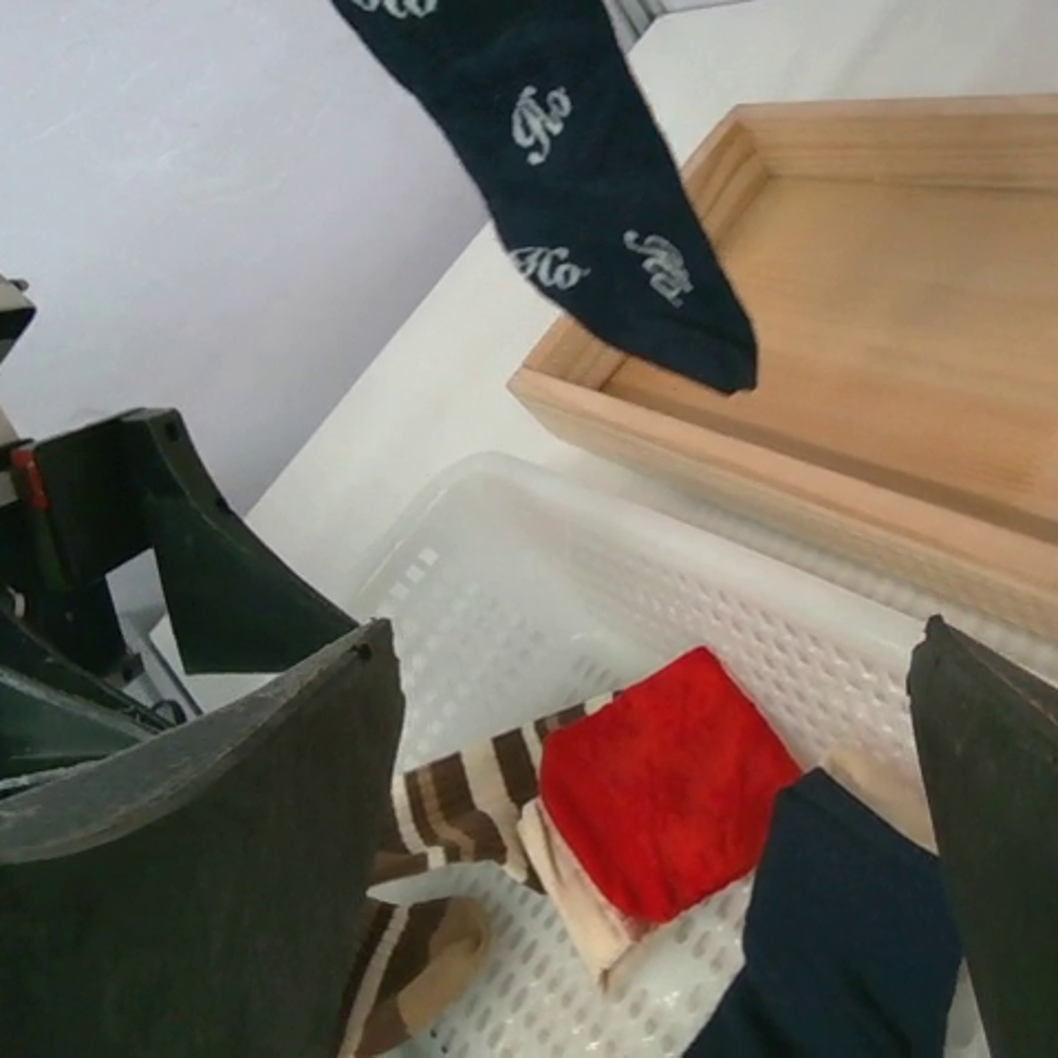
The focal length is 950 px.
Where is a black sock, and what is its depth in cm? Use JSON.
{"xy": [512, 71], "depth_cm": 26.2}
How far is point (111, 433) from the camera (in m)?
0.329
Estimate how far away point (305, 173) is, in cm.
77.6
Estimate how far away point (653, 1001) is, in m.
0.352
